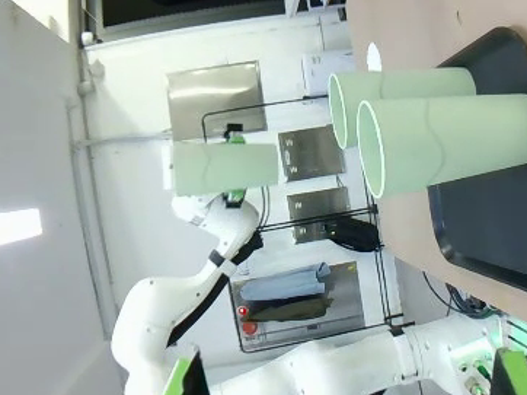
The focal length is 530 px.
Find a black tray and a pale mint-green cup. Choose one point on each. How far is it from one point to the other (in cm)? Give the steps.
Black tray: pixel (497, 219), depth ≈ 58.3 cm
Pale mint-green cup: pixel (418, 145), depth ≈ 42.1 cm
Difference in the image plane ≈ 12.9 cm
Depth difference = 58.3 − 42.1 = 16.2 cm
Straight-line distance = √(difference in the image plane² + depth difference²) = √(12.9² + 16.2²) = 20.7 cm
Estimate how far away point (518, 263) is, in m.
0.543
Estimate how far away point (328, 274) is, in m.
4.339
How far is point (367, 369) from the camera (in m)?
0.953
